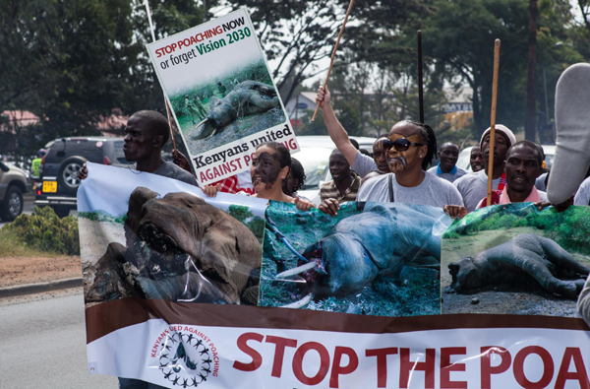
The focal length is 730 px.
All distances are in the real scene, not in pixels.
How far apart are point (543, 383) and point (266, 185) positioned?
6.18 feet

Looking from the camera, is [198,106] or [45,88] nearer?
[198,106]

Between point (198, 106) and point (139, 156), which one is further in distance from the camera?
point (198, 106)

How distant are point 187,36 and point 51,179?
33.4ft

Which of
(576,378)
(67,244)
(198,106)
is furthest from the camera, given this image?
(67,244)

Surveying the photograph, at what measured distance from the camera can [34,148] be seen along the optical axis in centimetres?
2344

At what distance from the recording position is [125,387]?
3.96 metres

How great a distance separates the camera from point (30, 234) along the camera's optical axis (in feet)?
35.0

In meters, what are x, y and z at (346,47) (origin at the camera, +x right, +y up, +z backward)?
(1.99, 5.66, -28.14)

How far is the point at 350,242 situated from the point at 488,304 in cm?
77

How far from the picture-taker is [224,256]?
4.00m

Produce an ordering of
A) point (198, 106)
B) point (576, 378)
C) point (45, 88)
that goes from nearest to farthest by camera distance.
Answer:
point (576, 378) < point (198, 106) < point (45, 88)

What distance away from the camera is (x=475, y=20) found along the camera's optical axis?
4309 centimetres

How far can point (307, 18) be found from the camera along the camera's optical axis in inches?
974

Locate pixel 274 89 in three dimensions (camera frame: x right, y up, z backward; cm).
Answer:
(-15, 80, -551)

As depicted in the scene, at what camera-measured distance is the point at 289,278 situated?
3896 mm

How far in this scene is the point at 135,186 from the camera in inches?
163

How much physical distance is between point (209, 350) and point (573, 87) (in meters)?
2.19

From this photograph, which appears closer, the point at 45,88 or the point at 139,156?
the point at 139,156

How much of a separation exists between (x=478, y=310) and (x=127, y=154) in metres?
2.11

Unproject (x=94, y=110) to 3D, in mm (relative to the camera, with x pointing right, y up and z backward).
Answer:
(-6291, 2628, -22906)

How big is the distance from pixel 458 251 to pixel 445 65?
4713cm

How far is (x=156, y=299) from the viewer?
3951 mm
